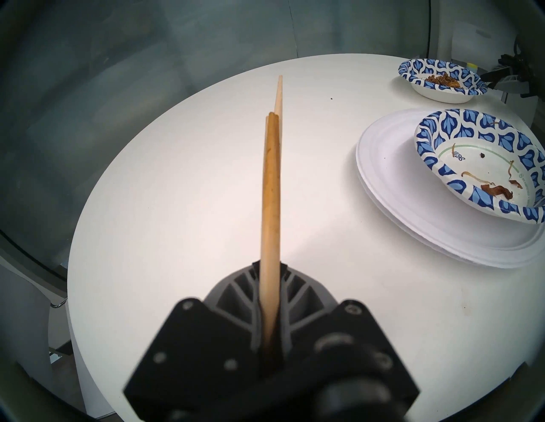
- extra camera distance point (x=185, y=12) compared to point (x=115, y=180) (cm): 12.4
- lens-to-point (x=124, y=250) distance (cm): 26.0
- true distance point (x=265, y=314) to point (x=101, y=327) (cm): 23.3
